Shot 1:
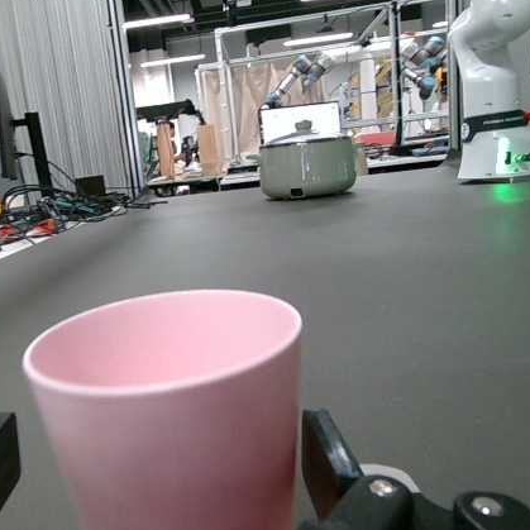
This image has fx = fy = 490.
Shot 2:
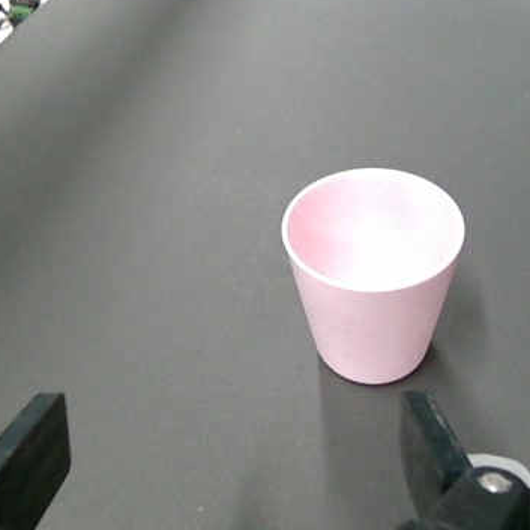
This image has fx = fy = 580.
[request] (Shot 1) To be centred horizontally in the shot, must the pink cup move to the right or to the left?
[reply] right
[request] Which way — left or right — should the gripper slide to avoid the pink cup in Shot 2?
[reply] left
